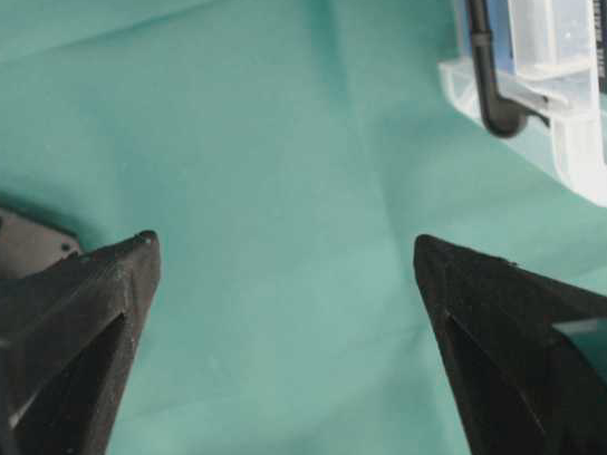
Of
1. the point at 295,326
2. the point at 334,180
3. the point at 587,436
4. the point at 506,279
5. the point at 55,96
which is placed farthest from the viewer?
the point at 295,326

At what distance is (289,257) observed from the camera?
17.51 inches

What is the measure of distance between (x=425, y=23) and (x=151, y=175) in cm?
18.0

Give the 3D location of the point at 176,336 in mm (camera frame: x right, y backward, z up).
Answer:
(-81, -452, -69)

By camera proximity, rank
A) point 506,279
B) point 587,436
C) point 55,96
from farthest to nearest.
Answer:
1. point 55,96
2. point 506,279
3. point 587,436

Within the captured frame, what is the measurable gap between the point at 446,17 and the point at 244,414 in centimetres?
28.5

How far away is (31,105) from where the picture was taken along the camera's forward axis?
0.386 m

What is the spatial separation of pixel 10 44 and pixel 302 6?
0.159 metres

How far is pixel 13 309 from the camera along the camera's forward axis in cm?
10.9

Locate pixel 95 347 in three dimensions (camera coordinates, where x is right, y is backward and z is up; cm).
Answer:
(-4.1, -13.9, -2.4)

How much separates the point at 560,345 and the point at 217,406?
0.405 metres

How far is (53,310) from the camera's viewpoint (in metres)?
0.109

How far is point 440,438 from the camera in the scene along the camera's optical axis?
51.6 centimetres

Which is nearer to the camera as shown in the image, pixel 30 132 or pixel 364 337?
pixel 30 132

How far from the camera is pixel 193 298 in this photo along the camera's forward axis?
1.459ft

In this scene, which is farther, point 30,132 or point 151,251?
point 30,132

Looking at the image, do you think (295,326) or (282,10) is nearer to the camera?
(282,10)

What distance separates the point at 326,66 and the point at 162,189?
11.9cm

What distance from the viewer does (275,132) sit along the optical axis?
1.360 ft

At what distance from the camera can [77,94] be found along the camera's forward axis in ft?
1.275

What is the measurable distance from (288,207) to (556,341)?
0.339m

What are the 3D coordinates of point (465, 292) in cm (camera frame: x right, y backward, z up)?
(3.0, -13.1, -1.2)

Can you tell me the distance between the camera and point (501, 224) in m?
0.462
